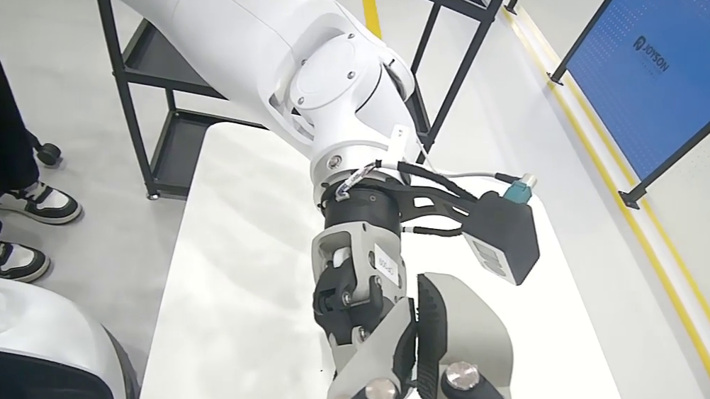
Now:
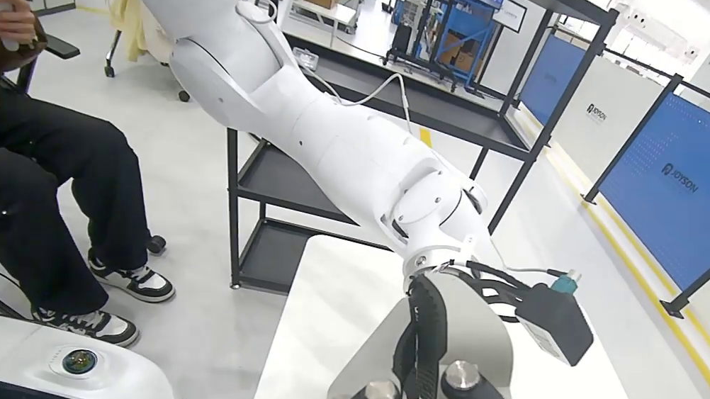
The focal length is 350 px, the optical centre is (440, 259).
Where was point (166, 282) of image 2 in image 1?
[68, 199]
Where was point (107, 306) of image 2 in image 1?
[4, 235]
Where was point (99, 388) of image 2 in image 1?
[1, 331]
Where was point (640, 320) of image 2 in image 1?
[597, 212]
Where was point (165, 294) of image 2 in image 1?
[71, 213]
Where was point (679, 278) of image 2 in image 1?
[639, 167]
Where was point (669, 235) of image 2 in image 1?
[634, 121]
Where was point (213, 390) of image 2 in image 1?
[149, 314]
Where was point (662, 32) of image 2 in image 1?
out of view
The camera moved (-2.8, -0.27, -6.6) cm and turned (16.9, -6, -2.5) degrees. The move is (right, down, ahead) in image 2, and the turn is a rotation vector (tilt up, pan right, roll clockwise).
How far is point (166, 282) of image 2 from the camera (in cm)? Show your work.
Same point in image 1: (68, 199)
Lens distortion: too large to triangulate
Depth ≈ 79.4 cm
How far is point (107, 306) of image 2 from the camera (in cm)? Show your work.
Same point in image 1: (4, 235)
Lens distortion: too large to triangulate
Depth ≈ 72.5 cm
